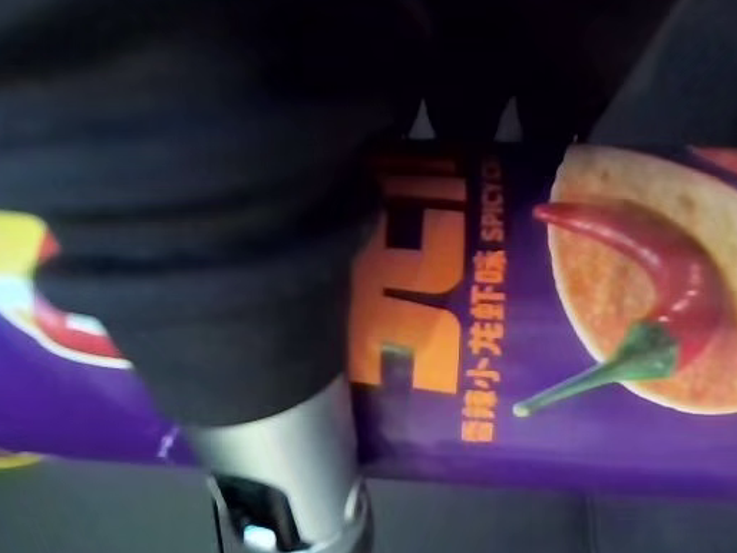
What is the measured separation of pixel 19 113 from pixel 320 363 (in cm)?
4.5

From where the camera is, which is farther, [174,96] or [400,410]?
[400,410]

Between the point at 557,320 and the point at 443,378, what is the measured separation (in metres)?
0.022

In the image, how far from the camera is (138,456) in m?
0.091

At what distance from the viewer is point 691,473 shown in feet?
0.241

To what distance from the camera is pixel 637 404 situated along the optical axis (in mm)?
71

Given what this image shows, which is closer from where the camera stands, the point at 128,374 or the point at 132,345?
the point at 132,345

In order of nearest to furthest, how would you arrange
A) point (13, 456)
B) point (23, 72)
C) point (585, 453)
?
point (23, 72) → point (585, 453) → point (13, 456)

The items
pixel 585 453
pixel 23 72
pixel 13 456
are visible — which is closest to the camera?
pixel 23 72

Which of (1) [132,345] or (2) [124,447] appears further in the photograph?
(2) [124,447]

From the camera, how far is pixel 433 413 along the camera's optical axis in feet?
0.254

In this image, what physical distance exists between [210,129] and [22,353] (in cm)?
7.0

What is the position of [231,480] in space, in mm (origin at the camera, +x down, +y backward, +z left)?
(34, -70, 22)

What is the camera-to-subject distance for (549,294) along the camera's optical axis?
0.237 ft

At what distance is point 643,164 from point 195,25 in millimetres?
76

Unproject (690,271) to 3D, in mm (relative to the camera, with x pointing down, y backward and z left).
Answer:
(-1, -70, -53)

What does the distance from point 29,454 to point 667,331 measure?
136mm

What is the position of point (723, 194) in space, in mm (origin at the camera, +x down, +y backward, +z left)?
(-14, -74, -61)

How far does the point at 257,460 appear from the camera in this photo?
0.218 feet

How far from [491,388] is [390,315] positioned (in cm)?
2.2

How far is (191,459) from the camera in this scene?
0.088 m

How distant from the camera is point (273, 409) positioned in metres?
0.063

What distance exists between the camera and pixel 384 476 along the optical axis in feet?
0.276
